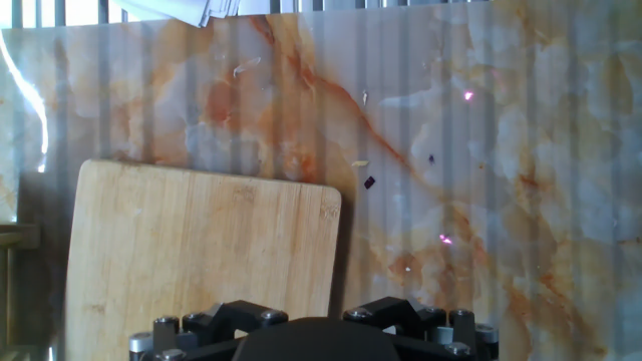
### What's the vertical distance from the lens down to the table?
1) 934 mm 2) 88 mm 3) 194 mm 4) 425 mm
4) 425 mm

